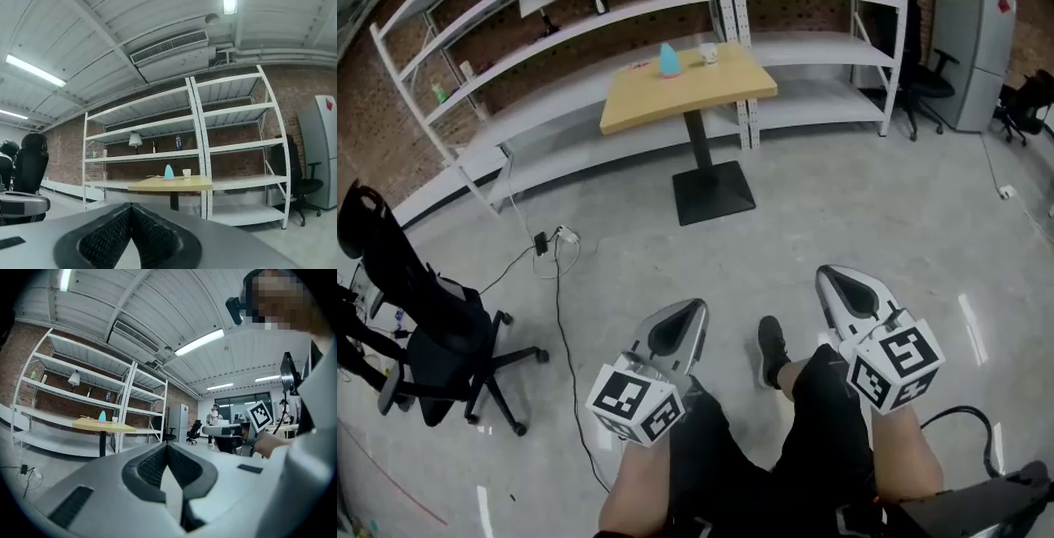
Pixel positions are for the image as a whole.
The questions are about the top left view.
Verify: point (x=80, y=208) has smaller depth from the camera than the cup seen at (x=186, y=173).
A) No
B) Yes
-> A
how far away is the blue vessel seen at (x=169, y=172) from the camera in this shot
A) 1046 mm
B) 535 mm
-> A
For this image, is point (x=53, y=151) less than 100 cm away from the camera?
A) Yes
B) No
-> B
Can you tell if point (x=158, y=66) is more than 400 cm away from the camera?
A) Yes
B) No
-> B
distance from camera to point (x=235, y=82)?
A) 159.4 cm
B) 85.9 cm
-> A
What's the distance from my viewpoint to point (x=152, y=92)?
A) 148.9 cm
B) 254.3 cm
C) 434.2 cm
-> B
